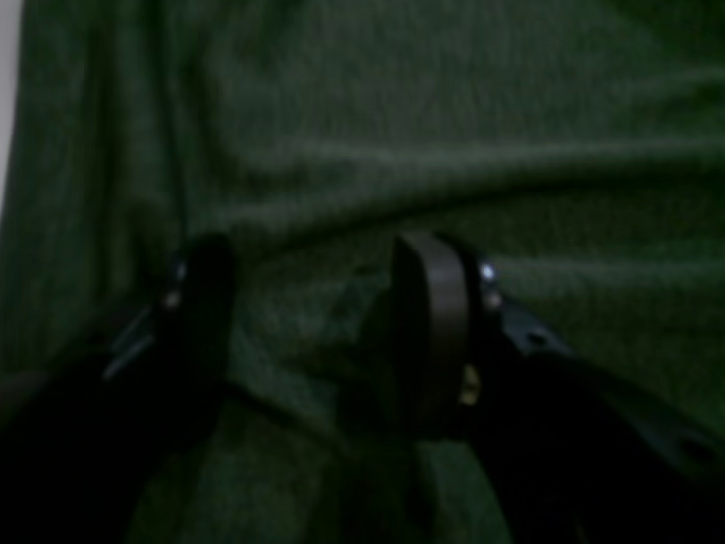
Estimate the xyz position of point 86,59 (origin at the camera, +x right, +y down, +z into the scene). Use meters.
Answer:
(-0.067, -0.052, 0.114)

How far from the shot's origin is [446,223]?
0.13m

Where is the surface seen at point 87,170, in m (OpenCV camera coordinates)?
(-0.064, -0.024, 0.109)

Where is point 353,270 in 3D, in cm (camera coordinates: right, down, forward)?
(-0.3, 0.0, 11.7)

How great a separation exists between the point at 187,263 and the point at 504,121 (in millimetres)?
94

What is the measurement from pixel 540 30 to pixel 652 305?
80 millimetres

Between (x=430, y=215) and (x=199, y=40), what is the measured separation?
0.243 ft

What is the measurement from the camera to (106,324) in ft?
0.25

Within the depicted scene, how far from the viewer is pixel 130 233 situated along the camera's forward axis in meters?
0.11

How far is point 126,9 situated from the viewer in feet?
0.39

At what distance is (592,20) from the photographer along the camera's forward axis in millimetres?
143

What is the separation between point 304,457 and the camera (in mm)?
103

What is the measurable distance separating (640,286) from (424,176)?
61 millimetres

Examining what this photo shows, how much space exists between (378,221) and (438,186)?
0.058ft

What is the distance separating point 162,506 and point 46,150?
0.275 feet

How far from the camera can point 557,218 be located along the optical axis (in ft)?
0.44

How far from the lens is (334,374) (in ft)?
0.35

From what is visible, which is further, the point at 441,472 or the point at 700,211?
the point at 700,211

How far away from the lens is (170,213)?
0.11m

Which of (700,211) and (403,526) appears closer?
(403,526)
